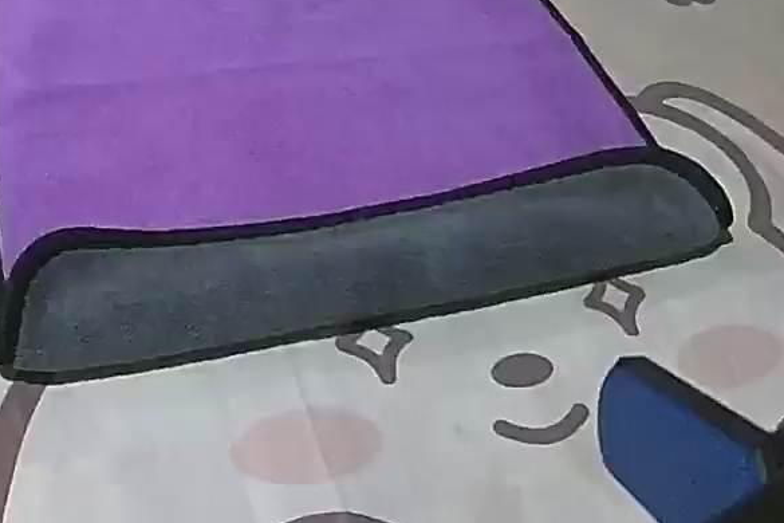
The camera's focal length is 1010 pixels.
Would the grey underside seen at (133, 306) be on the left or right hand side of a person looking over the camera's shoulder? Answer: Left.
In a selfie-style mirrored version of this photo, is the grey underside on the right side? Answer: Yes.
Of two statements, 'the purple towel seen at (244, 82) is left of the centre' and 'the purple towel seen at (244, 82) is right of the centre', which is true, the second or the first? Answer: The first.
